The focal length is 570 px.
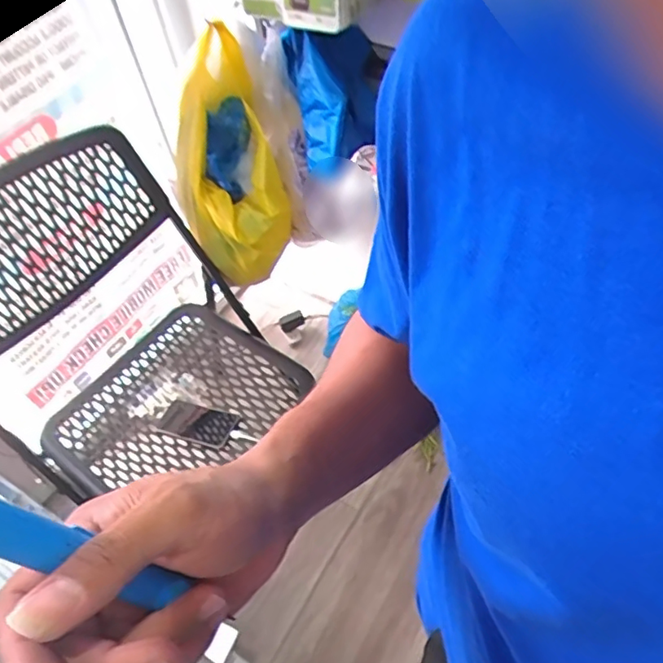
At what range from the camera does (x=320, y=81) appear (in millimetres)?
966

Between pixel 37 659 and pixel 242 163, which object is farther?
pixel 242 163

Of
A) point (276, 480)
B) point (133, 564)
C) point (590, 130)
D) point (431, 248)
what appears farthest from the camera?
point (276, 480)

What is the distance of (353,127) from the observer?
1.004 meters

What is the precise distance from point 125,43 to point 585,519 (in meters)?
1.515

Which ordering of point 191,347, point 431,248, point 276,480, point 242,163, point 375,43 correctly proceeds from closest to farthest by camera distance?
1. point 431,248
2. point 276,480
3. point 375,43
4. point 242,163
5. point 191,347

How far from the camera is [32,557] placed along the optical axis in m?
0.211

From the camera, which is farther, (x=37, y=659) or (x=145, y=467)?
(x=145, y=467)

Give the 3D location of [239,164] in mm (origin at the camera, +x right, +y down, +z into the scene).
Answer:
(-178, -323, 1105)

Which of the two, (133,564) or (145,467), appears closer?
(133,564)

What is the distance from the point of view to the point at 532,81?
19.7 cm

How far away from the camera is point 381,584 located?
1295 mm

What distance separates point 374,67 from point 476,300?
94.7 centimetres

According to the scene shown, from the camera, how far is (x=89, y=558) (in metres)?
0.208

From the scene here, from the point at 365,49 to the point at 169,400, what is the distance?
0.763 meters

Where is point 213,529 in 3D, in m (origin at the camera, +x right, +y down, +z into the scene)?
(-0.049, 0.082, 0.238)

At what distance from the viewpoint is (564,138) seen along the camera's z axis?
0.189 meters

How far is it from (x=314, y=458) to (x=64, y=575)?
151 mm

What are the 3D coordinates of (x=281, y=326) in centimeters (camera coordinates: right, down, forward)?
(-15.0, -1.6, 171.3)

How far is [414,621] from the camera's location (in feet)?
4.123

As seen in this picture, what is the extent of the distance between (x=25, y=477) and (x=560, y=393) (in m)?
1.258

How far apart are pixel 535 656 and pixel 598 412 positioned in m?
0.142

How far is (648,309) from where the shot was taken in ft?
0.556
